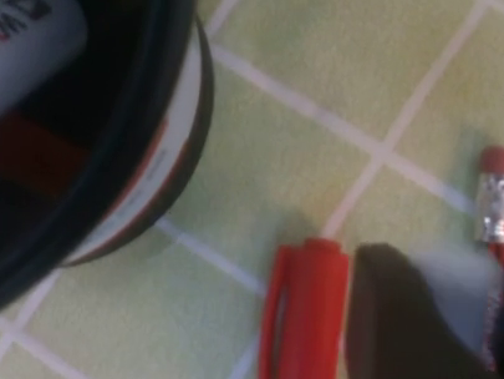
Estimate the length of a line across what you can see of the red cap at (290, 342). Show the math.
Physical size ~ 1.7 cm
Endpoints: (260, 338), (338, 349)
Size in the image = sqrt((338 - 260)**2 + (349 - 338)**2) = 79 px
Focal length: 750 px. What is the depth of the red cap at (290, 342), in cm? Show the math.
Depth = focal length * physical size / size in the image = 750 * 1.7 / 79 = 16.1 cm
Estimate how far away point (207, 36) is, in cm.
17.7
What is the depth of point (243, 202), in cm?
17.3
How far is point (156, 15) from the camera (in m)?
0.082
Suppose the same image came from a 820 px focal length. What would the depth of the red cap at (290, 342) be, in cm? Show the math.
Depth = focal length * physical size / size in the image = 820 * 1.7 / 79 = 17.6 cm
